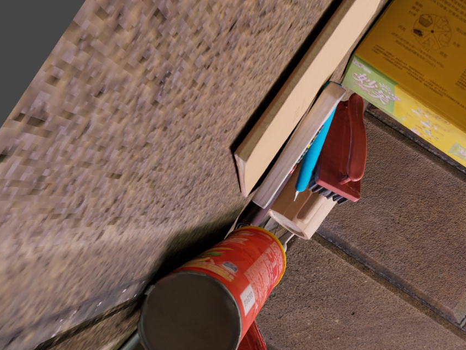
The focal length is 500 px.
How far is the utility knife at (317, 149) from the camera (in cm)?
56.0
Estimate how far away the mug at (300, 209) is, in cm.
72.0
